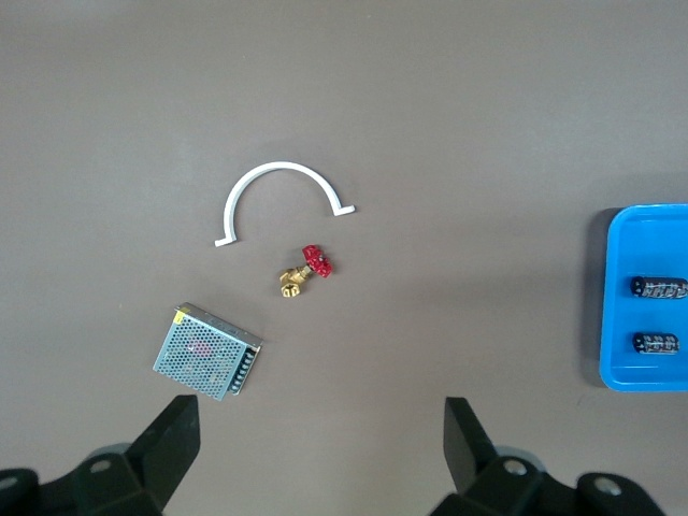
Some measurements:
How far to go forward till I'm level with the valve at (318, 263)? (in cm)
40.0 cm in the pointing direction.
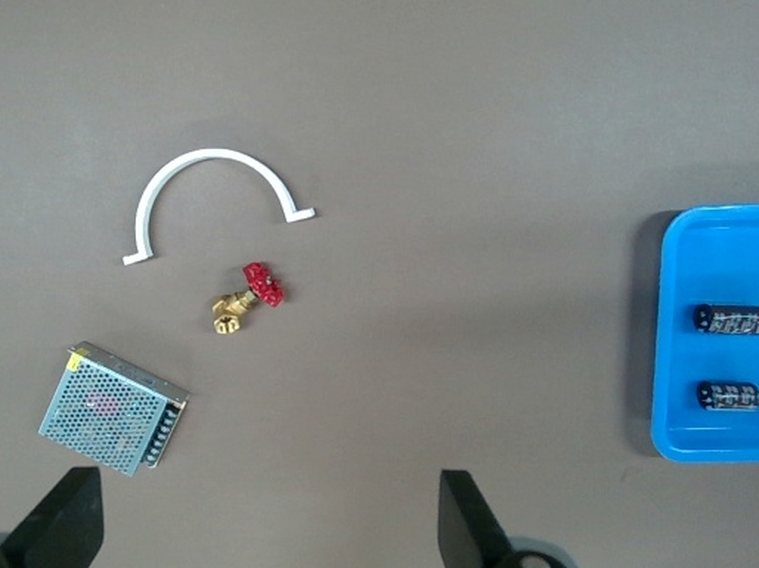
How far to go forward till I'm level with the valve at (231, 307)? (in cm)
41.6 cm in the pointing direction.
